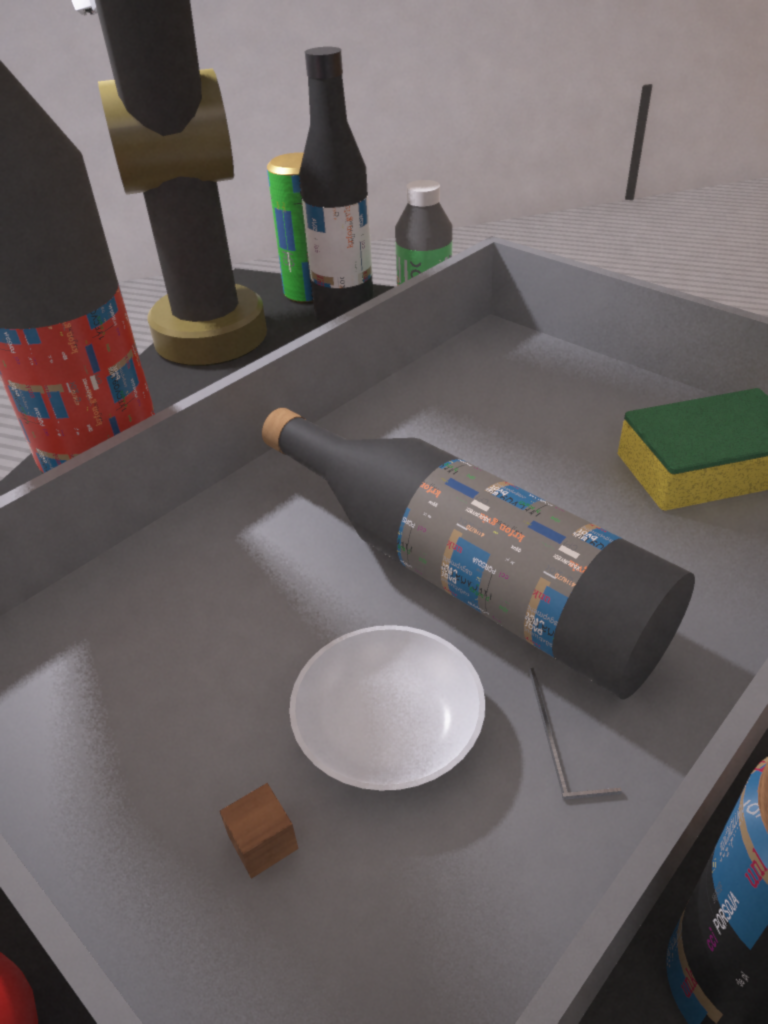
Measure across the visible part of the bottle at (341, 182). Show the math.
True size: about 5.7 cm
Opposite edges: (301, 187), (366, 180)
Apparent size = sqrt((366 - 301)^2 + (187 - 180)^2) = 65 px
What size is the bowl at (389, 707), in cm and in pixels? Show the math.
True size: about 10.1 cm
Opposite edges: (290, 707), (484, 707)
Apparent size = 484 - 290 = 194 px
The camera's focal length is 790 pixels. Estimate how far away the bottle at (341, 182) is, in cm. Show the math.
Depth = focal length * true size / apparent size = 790 * 5.7 / 65 = 69.3 cm
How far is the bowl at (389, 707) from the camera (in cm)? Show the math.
Depth = focal length * true size / apparent size = 790 * 10.1 / 194 = 41.1 cm
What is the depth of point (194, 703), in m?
0.442
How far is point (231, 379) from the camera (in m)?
0.563
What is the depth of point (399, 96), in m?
2.676
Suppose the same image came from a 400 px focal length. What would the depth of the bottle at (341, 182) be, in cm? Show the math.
Depth = focal length * true size / apparent size = 400 * 5.7 / 65 = 35.1 cm
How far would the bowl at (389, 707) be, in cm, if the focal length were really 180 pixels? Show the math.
Depth = focal length * true size / apparent size = 180 * 10.1 / 194 = 9.4 cm
